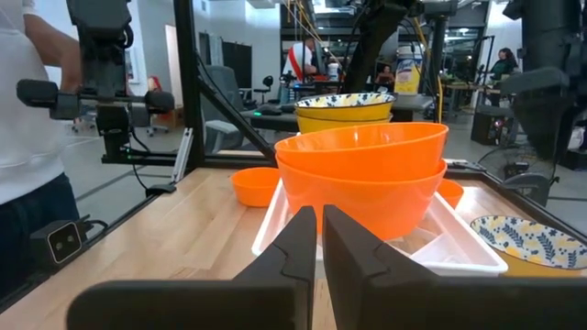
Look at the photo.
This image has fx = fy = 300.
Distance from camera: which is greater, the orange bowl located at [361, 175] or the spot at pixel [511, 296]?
The orange bowl located at [361, 175].

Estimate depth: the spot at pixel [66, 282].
36.1 centimetres.

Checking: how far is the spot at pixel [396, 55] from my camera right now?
135.1 centimetres.

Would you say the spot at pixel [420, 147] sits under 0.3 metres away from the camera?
Yes.

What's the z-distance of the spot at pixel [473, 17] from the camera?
505.2 centimetres.

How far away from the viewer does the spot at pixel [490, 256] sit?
16.2 centimetres.

